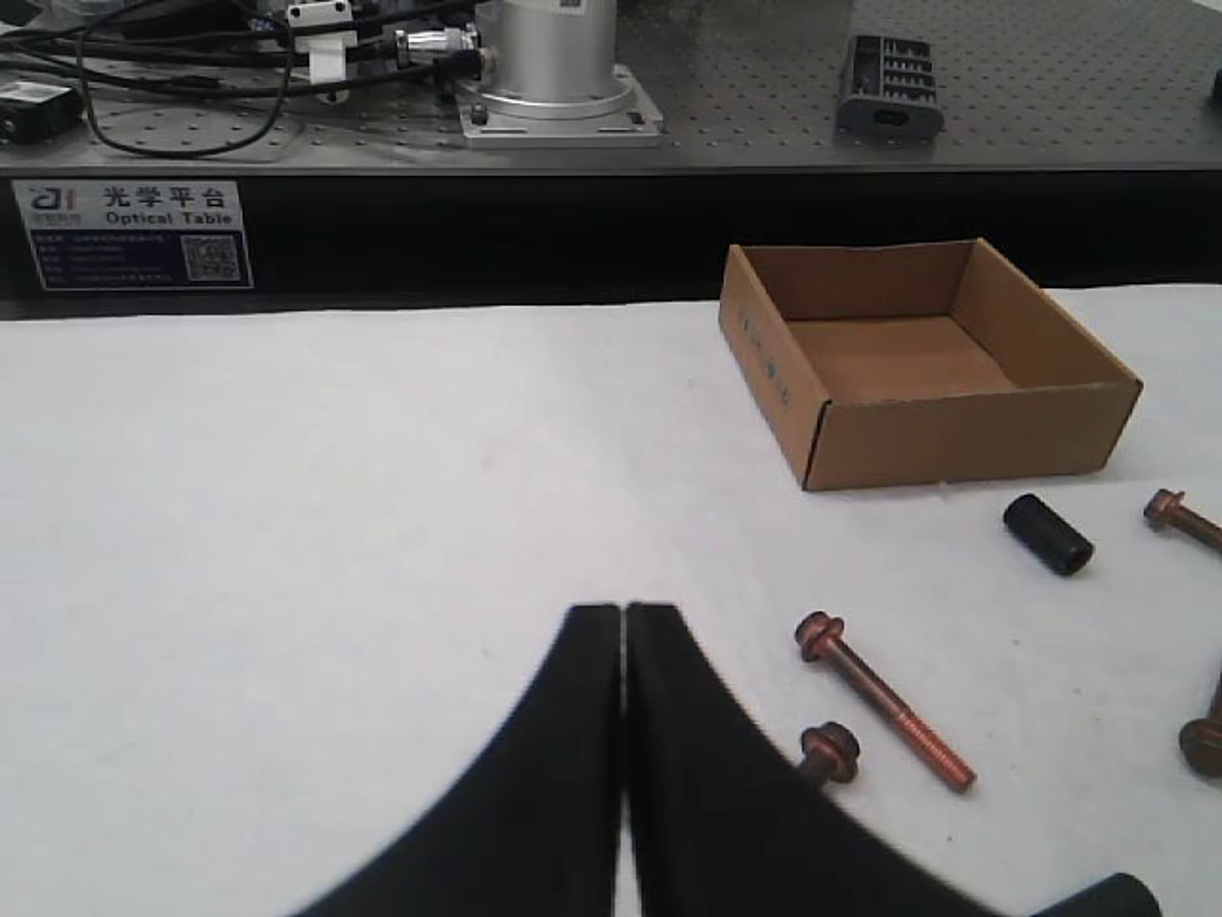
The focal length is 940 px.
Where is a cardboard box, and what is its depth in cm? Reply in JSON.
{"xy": [905, 363], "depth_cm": 51.5}
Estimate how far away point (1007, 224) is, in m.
0.639
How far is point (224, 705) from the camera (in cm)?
31.5
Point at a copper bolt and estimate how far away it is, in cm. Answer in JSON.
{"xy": [821, 631], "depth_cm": 33.9}
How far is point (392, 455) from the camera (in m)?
0.428
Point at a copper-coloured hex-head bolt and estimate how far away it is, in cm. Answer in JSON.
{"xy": [829, 746], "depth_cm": 30.3}
